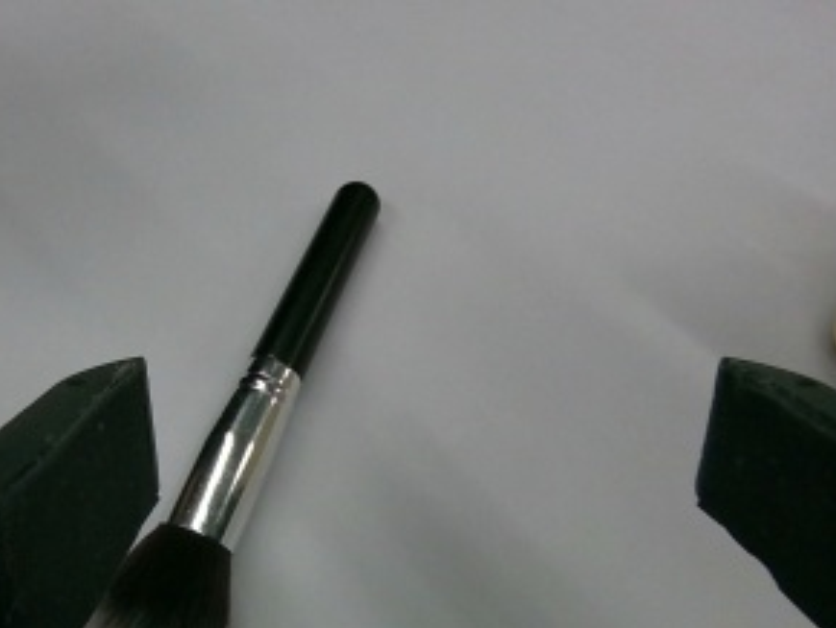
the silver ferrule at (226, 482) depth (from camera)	0.154 m
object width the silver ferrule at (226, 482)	0.016 m
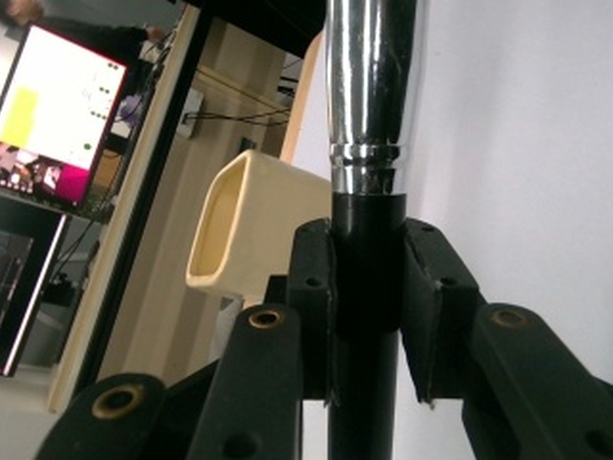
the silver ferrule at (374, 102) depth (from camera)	0.073 m
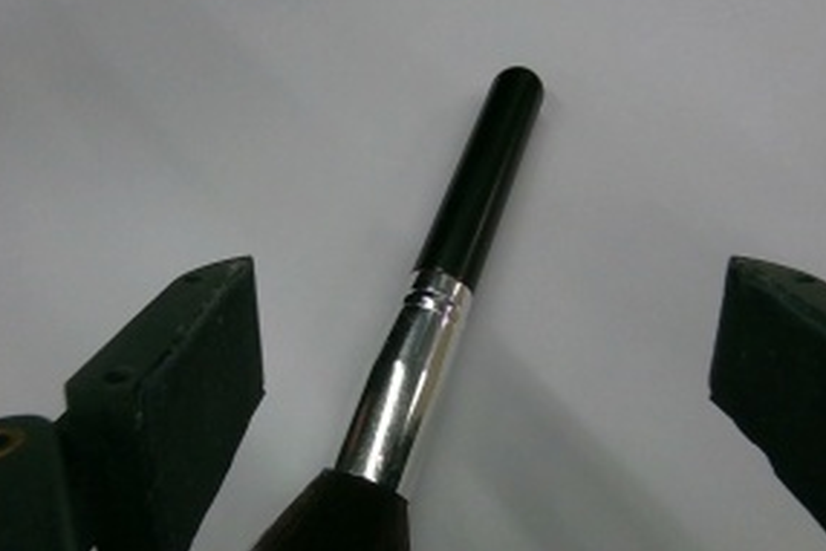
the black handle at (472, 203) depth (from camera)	0.164 m
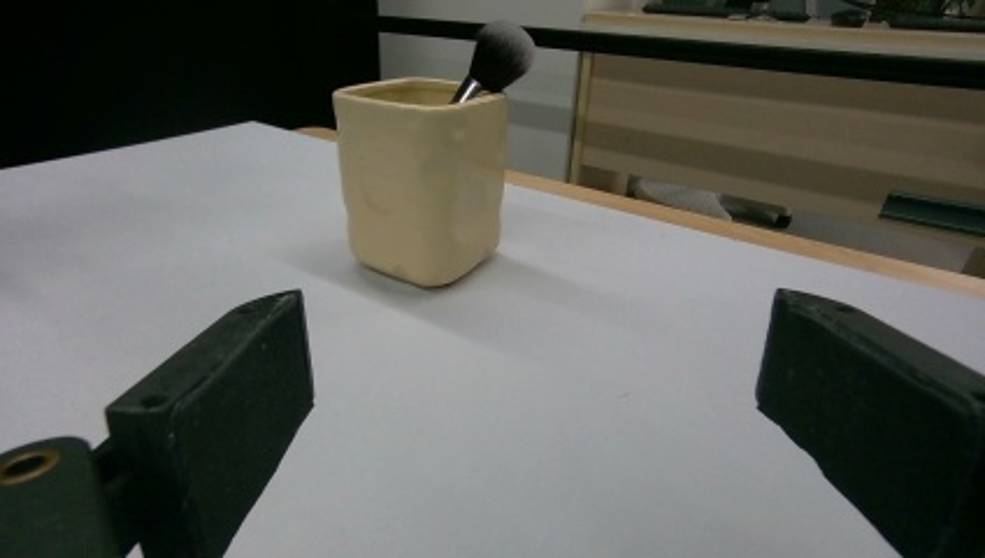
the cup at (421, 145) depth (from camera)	0.263 m
